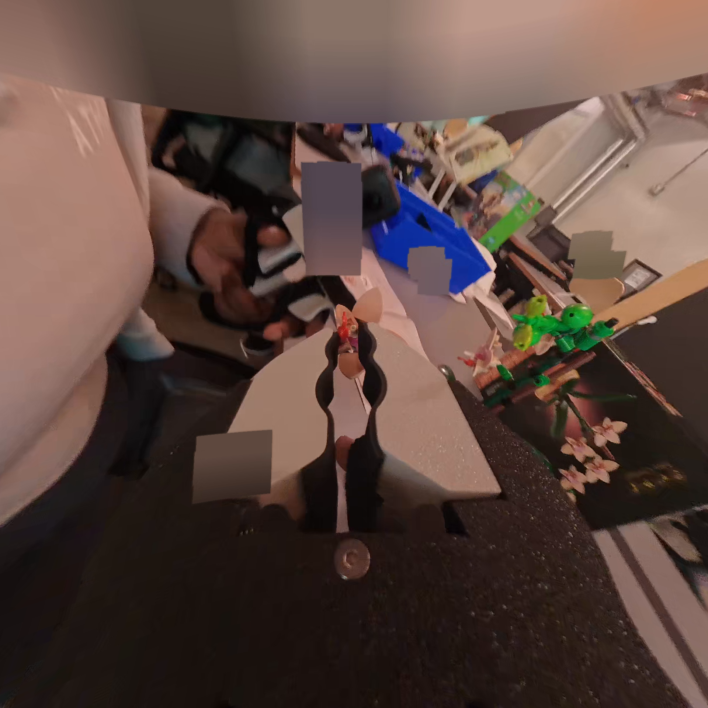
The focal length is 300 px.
- what's the gap in depth from the small pink orchid flower at (346, 333) to the dark lego box at (593, 440)
Report lengths in cm. Roughly is fine. Don't use digits.
- Twenty-four centimetres
- is the camera less than 10 centimetres away from the surface at (28, 462)
Reply YES or NO.
- NO
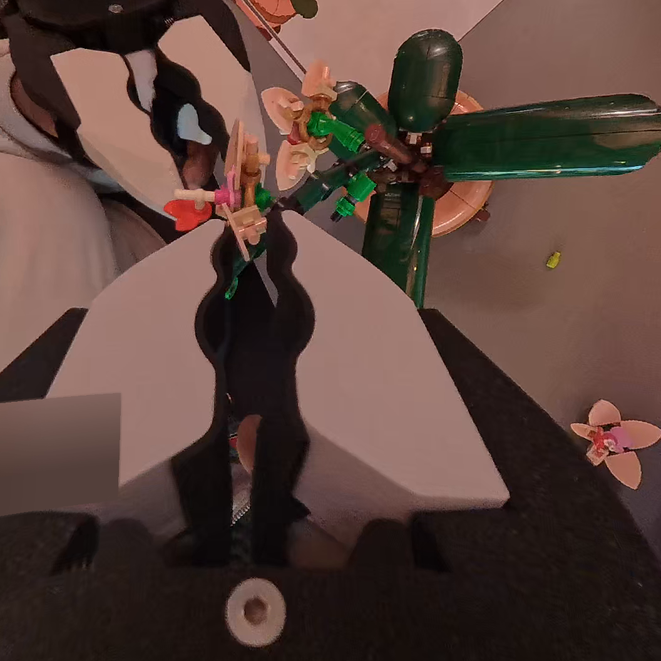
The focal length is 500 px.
- what's the gap in depth from the dark green segmented plastic stem at (315, 183) to the surface at (647, 534)
Report lengths in cm. Roughly is fine. Don't use digits.
- Nineteen centimetres
- is the camera less than 40 centimetres away from the surface at (554, 84)
Reply YES or NO.
- YES
